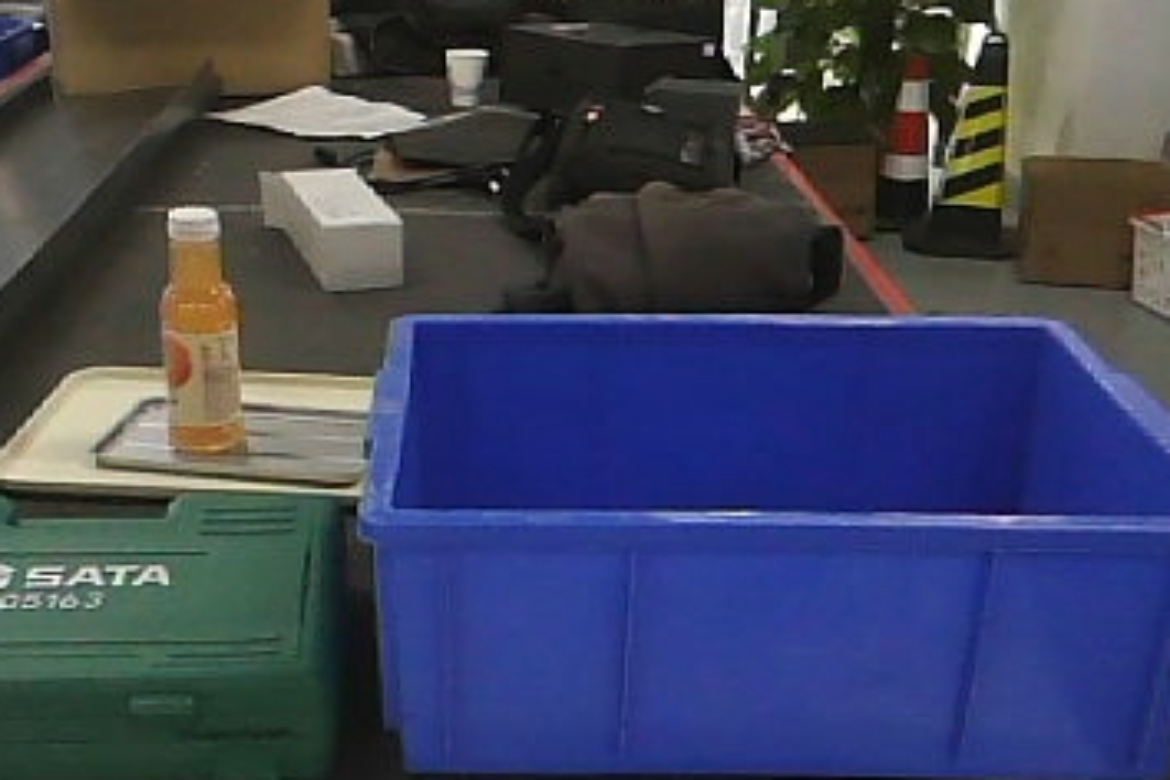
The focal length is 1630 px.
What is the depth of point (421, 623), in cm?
89.8
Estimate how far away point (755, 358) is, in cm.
115.7
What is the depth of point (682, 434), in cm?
118.4
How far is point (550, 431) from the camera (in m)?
1.187
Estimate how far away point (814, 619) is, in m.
0.884
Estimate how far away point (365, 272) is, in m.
1.786
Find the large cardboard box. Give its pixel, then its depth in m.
(123, 18), 2.684 m
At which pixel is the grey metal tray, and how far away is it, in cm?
(282, 441), 138.7 cm
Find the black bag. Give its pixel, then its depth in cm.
(679, 130), 212.0 cm
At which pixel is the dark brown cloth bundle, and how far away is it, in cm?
(665, 246), 157.2 cm
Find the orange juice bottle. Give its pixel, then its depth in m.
(199, 335), 1.317 m
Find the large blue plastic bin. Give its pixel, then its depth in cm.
(646, 550), 86.3 cm
